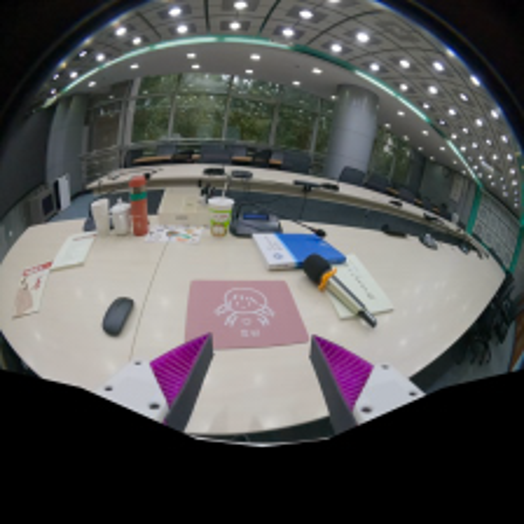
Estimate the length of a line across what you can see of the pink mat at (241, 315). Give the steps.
Real size ≈ 25.2 cm
Edges: (188, 315), (298, 315)
Apparent size = 298 - 188 = 110 px
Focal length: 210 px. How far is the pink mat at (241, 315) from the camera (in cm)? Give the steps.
Distance from the camera = focal length × real size / apparent size = 210 × 25.2 / 110 = 48.1 cm
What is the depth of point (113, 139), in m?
3.402
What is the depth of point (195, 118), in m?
4.050
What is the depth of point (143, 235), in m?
0.677
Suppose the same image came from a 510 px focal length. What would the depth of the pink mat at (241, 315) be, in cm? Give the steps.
Distance from the camera = focal length × real size / apparent size = 510 × 25.2 / 110 = 116.8 cm
